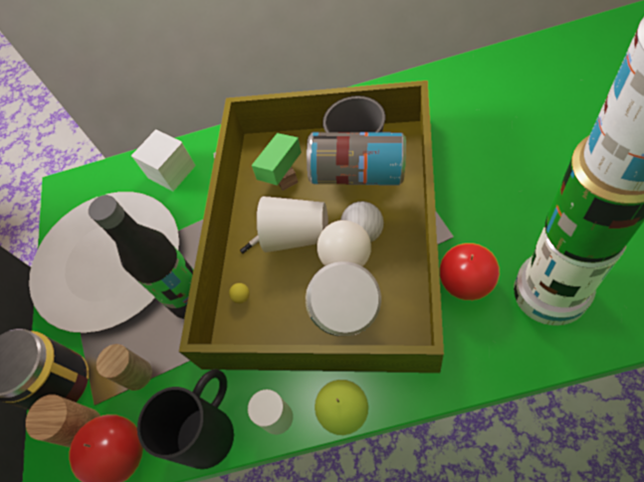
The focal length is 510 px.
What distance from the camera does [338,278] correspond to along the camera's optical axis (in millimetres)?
581

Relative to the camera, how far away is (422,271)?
2.199ft

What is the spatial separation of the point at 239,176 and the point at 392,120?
9.92 inches

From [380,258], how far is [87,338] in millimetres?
420

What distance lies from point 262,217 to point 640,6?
705 millimetres

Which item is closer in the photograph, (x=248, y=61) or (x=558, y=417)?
(x=248, y=61)

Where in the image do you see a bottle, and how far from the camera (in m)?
(145, 254), 0.557 m

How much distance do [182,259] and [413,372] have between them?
0.310 meters

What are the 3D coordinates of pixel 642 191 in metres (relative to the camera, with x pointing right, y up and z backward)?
(0.245, 0.038, -0.400)

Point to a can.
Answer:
(356, 158)

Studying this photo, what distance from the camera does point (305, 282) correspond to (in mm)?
689

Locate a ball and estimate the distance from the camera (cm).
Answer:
(343,243), 60.9 cm

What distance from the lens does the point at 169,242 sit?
0.590 metres

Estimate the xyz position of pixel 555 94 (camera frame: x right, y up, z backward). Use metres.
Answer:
(0.350, 0.218, -0.784)

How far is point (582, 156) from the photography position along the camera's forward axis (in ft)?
1.391

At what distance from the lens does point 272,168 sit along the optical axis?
713mm

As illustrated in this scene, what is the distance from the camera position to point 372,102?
0.724 meters

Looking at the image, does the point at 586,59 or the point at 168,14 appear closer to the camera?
the point at 586,59

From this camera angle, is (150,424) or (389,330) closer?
(150,424)

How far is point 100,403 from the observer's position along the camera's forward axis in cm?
65.0
